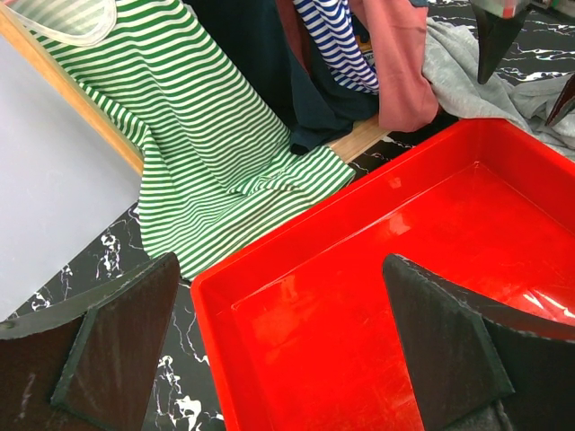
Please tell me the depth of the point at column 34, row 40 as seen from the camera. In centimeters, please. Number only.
38.9

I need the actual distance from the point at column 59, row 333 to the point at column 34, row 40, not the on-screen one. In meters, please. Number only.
0.456

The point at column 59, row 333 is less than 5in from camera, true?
yes

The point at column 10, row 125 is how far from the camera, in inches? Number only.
20.2

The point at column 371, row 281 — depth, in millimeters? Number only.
439

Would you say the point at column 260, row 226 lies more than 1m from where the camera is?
no

